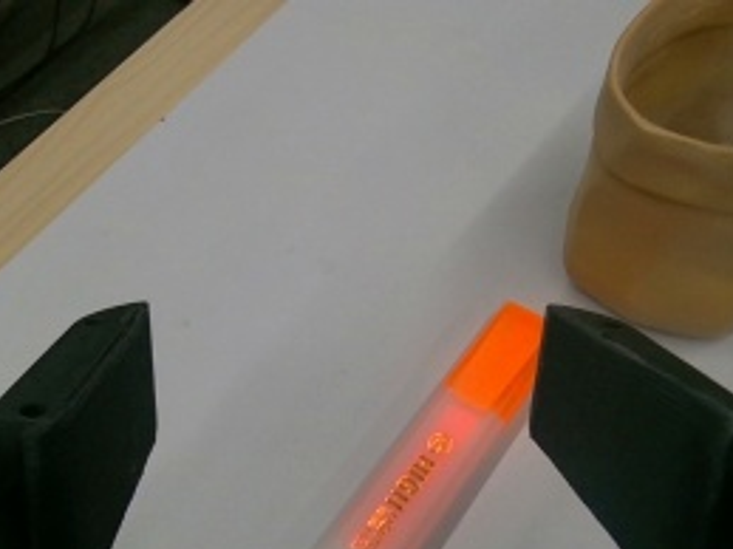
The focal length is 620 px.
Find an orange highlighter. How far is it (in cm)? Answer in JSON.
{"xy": [377, 547], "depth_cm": 18.4}
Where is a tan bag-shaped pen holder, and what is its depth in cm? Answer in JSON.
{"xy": [694, 230], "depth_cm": 16.6}
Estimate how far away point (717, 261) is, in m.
0.17
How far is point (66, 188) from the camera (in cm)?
35.2
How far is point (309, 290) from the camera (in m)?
0.25
